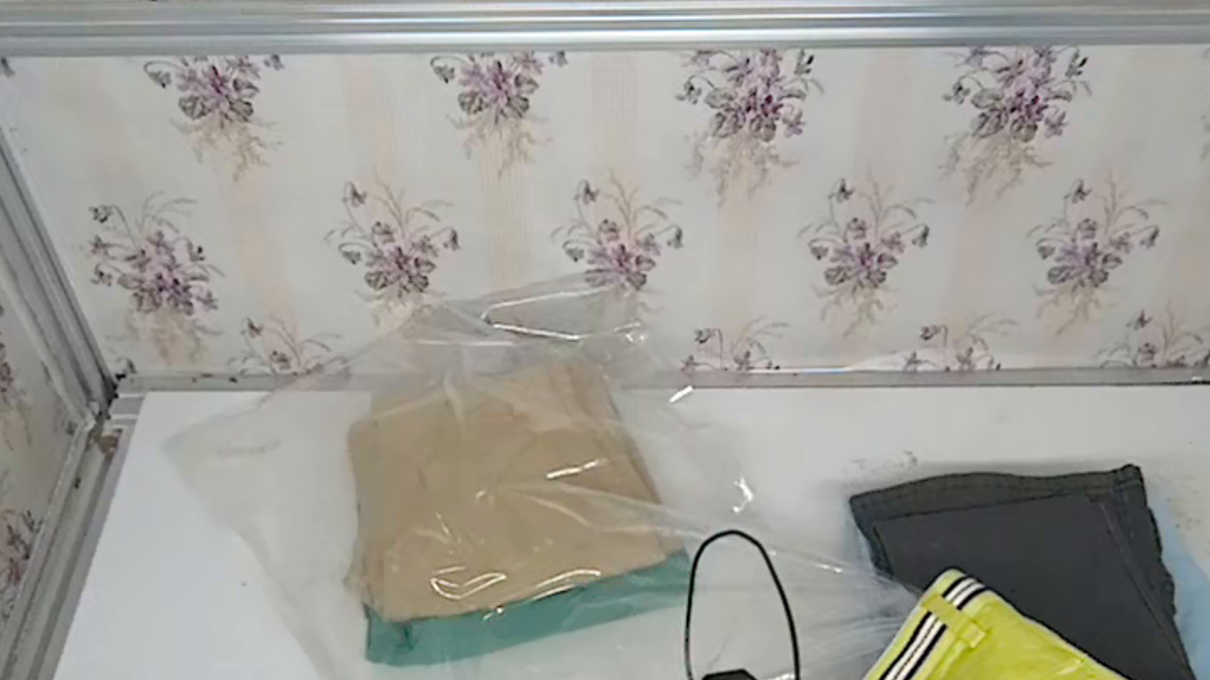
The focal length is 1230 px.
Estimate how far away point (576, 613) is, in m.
0.99
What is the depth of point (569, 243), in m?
1.16
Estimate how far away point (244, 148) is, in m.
1.07
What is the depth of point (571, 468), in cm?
102.3
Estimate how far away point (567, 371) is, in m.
1.15
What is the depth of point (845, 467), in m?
1.15
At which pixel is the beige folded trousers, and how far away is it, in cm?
(505, 485), 100.3 cm
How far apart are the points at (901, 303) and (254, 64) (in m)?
0.64
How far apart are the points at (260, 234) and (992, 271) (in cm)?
69.5
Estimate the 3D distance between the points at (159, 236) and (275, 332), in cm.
14.1
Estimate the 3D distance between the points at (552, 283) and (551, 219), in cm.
7.5
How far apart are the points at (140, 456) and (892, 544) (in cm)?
70.9
